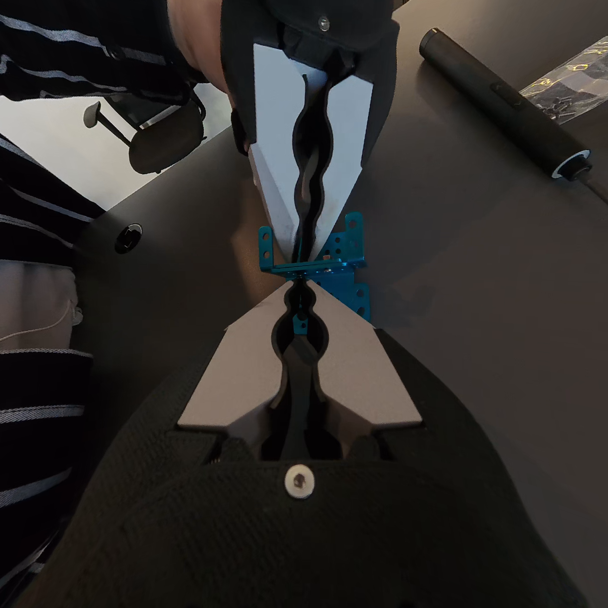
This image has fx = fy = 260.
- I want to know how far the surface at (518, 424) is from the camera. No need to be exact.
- 11 cm
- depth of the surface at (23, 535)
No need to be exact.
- 13 cm
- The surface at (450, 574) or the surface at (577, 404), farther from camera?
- The surface at (577, 404)
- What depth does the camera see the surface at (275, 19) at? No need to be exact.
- 12 cm
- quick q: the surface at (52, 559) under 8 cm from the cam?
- Yes
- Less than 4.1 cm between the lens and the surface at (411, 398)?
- No
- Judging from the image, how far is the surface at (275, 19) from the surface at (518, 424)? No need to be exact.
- 21 cm
